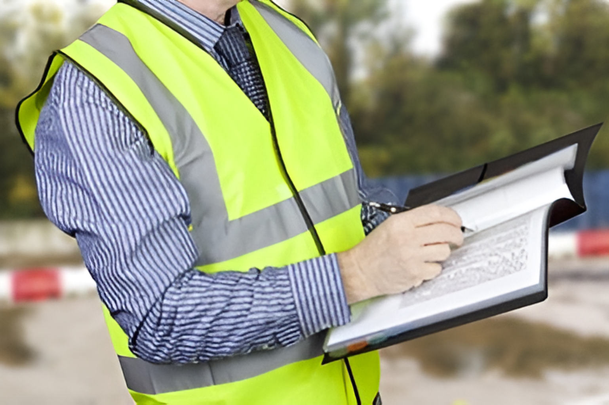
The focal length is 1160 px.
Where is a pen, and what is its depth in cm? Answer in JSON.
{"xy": [399, 210], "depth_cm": 160.7}
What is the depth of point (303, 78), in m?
1.614
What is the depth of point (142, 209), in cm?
131.7
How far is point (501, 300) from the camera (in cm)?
126.0
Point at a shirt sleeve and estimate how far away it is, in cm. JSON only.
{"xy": [159, 242], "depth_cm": 132.2}
